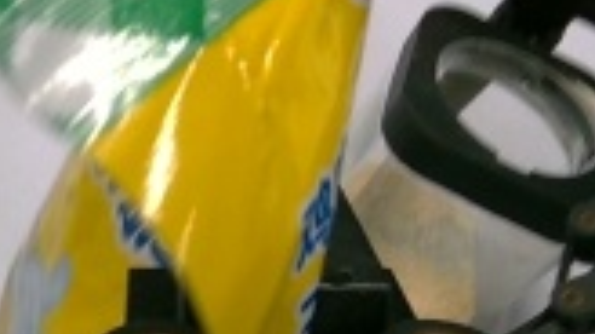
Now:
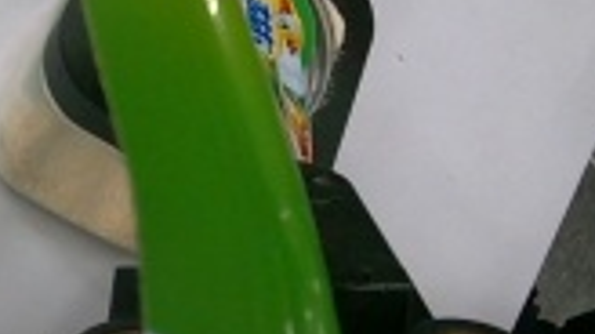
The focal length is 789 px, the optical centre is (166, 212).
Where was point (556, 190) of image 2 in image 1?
out of view
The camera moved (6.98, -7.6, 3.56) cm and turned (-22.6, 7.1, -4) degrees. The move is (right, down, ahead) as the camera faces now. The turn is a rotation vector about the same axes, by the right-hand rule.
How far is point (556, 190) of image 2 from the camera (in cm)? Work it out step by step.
In image 1: out of view, so can't triangulate
Estimated depth ≈ 33.9 cm
